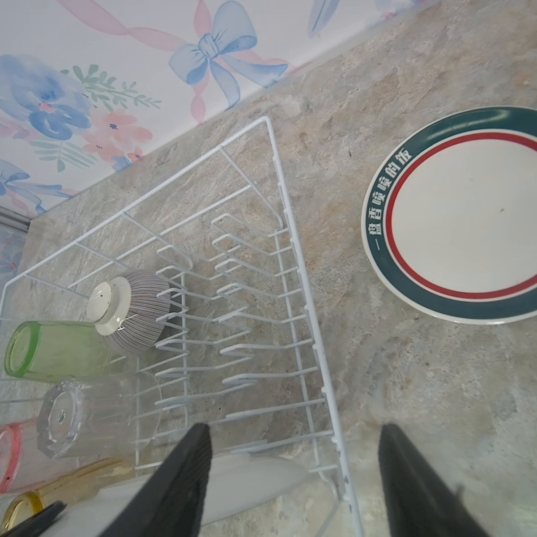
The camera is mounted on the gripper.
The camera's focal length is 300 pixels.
Q1. In an unaltered print of this photo, which half, right or left, should you tell a friend to check for the green tumbler seen at [55, 351]?
A1. Left.

Q2. In an upside-down mirrored copy of this picture, flipped only top to bottom, which half holds the green tumbler seen at [55, 351]: right or left?
A2. Left.

